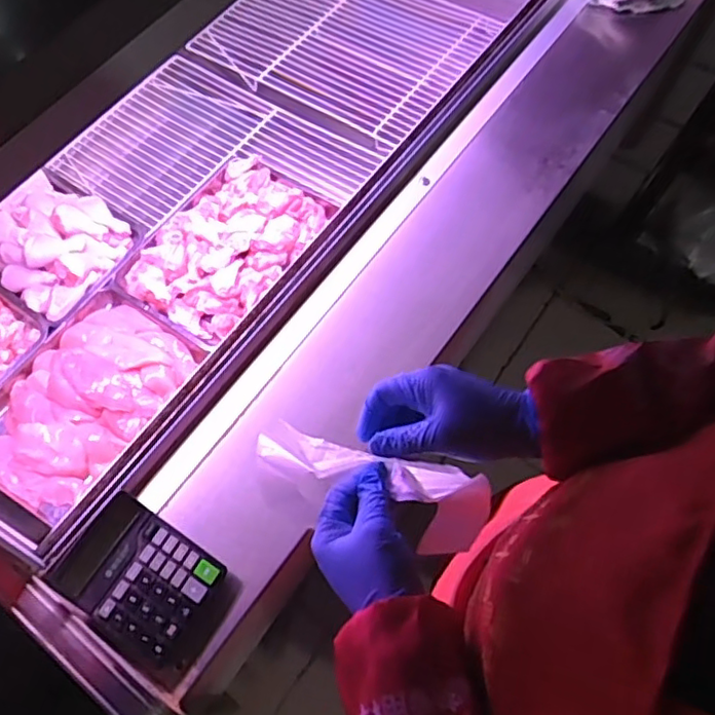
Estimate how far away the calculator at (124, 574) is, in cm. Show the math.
Endpoints: (72, 547), (200, 645)
Real size ≈ 16.8 cm
Apparent size = √((200 − 72)² + (645 − 547)²) = 161 px
Focal length ≈ 640 px
Depth = focal length × real size / apparent size = 640 × 16.8 / 161 = 66.8 cm
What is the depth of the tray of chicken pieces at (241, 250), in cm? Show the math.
Endpoints: (283, 178), (163, 315)
Real size ≈ 33.6 cm
Apparent size = √((283 − 163)² + (315 − 178)²) = 182 px
Depth = focal length × real size / apparent size = 640 × 33.6 / 182 = 118.2 cm
